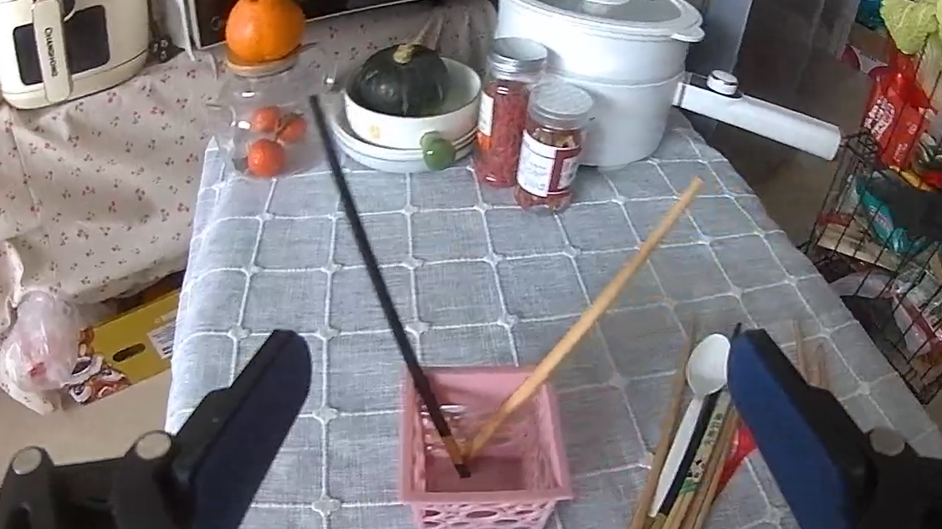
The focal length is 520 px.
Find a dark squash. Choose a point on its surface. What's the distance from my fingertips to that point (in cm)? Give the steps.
Where the fingertips would meet: pixel (516, 326), depth ≈ 13.1 cm
Dark squash: pixel (407, 79), depth ≈ 50.1 cm
Forward = object depth - fingertip depth = 50.1 - 13.1 = 37.0 cm
Right of the fingertips ≈ -11.0 cm
Down from the fingertips ≈ -14.9 cm
Straight-line distance = sqrt(forward^2 + right^2 + down^2) = sqrt(37.0^2 + (-11.0)^2 + (-14.9)^2) = 41.4 cm
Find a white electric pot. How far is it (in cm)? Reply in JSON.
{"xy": [616, 38], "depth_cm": 46.2}
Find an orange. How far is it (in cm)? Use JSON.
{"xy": [263, 30], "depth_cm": 41.5}
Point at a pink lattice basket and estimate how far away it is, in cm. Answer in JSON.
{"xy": [499, 521], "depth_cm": 22.0}
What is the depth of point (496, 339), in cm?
38.0
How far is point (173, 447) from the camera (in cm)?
6.3
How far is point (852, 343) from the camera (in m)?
0.387
